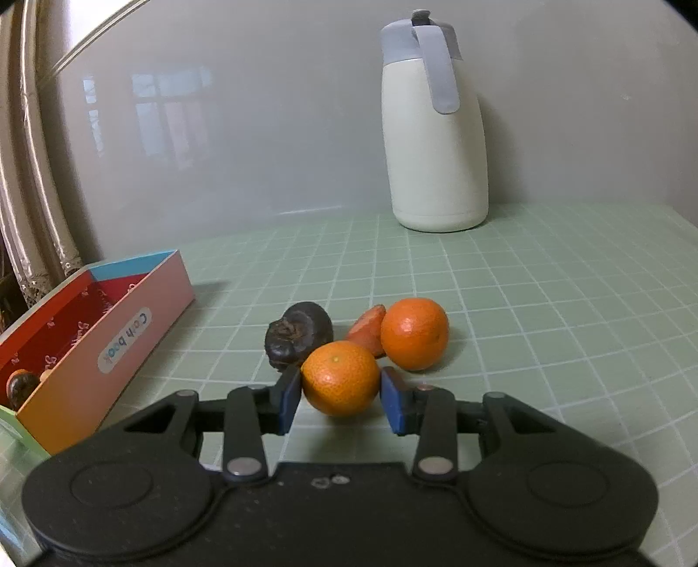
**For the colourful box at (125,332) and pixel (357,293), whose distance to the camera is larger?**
Pixel (357,293)

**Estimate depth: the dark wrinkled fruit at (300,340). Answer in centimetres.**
About 20 cm

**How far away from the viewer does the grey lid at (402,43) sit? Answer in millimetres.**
About 278 mm

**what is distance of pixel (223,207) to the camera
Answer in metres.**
About 0.55 m

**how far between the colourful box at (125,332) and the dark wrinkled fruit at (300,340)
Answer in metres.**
About 0.15 m

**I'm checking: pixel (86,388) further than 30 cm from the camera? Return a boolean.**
False

